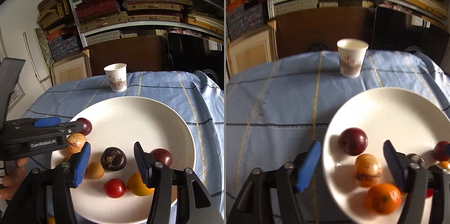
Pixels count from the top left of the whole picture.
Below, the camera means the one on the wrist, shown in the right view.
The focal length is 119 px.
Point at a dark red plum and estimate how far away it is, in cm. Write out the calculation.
Location: (353, 143)
Edge pixels: (343, 130), (364, 151)
Size in the image = √((364 − 343)² + (151 − 130)²) = 30 px
Physical size ≈ 3.8 cm
Depth = focal length × physical size / size in the image = 119 × 3.8 / 30 = 15.1 cm
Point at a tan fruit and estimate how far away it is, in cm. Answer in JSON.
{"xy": [367, 170], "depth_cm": 11.8}
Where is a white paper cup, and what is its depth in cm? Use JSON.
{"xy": [352, 58], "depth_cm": 24.4}
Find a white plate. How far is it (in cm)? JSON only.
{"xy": [401, 109], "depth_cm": 22.8}
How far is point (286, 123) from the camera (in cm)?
19.8
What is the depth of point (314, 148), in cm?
9.9
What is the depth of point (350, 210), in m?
0.103
